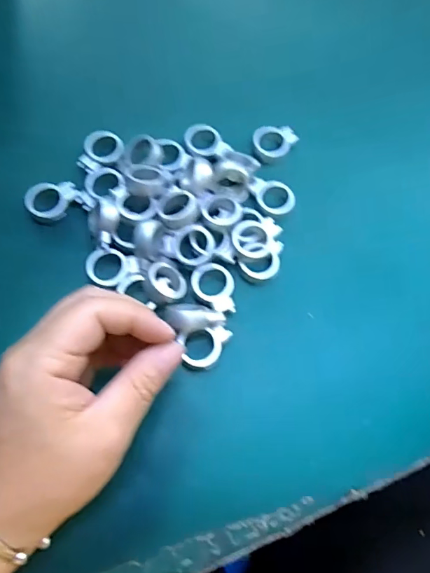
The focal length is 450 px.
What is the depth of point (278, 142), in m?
0.329
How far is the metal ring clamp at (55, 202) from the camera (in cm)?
30.1
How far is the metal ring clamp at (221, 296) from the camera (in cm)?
28.9
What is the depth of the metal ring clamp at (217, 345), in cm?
27.6
